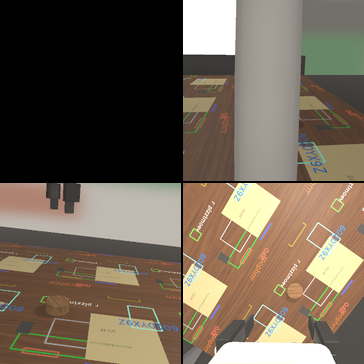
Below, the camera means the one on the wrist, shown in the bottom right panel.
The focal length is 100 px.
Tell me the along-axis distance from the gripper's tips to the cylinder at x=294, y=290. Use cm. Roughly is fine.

21

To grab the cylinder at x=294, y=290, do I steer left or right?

right

